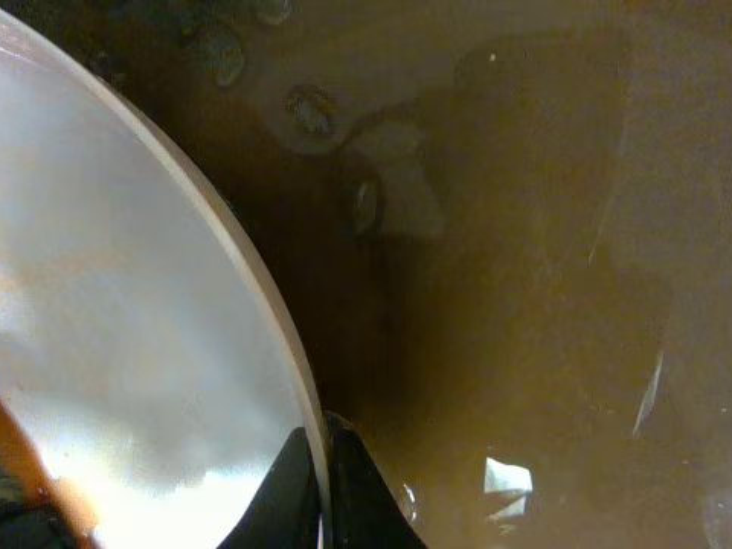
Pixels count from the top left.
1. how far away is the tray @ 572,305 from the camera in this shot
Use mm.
86 millimetres
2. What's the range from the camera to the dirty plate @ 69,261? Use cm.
10.8 centimetres
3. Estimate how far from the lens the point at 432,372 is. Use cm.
9.5 centimetres
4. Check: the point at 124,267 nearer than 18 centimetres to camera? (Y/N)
Y
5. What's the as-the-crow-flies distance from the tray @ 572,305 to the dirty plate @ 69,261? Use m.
0.105 metres
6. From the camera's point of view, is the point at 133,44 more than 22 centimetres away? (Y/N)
N
